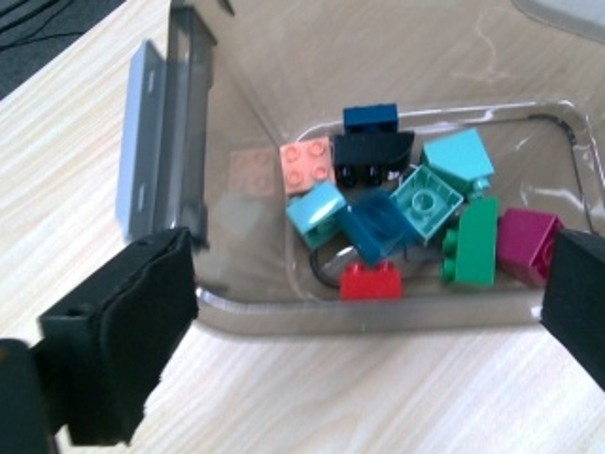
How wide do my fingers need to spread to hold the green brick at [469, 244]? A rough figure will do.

0.03 m.

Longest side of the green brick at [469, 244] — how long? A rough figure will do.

0.05 m.

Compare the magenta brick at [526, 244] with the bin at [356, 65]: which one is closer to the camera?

The magenta brick.

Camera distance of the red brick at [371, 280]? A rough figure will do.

0.22 m.

